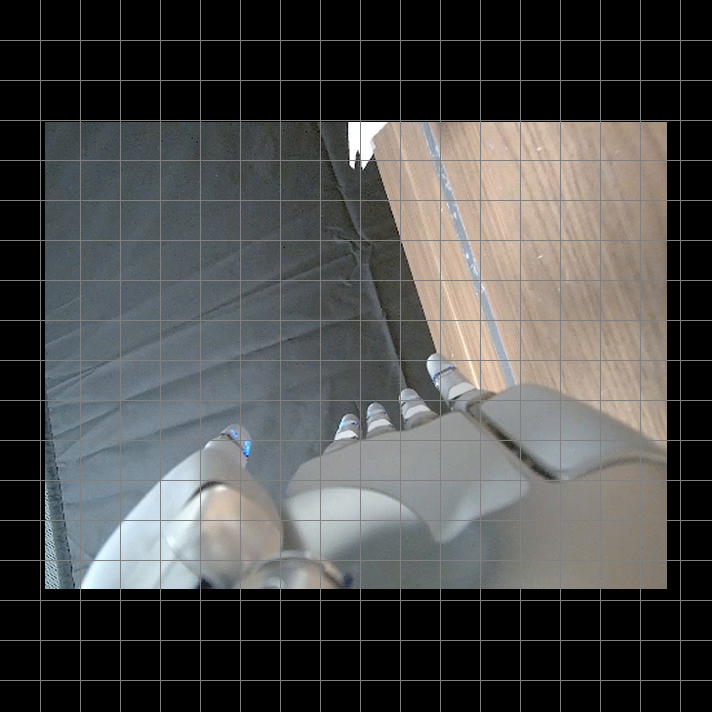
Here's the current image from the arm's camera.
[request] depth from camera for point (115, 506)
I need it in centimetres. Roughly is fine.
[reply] 54
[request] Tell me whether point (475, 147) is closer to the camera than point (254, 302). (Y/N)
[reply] Y
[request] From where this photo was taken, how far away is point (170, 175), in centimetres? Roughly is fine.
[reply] 60
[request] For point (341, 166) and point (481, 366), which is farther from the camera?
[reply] point (341, 166)
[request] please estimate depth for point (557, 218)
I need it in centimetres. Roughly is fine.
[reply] 16
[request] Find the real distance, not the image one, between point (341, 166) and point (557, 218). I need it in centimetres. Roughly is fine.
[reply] 50
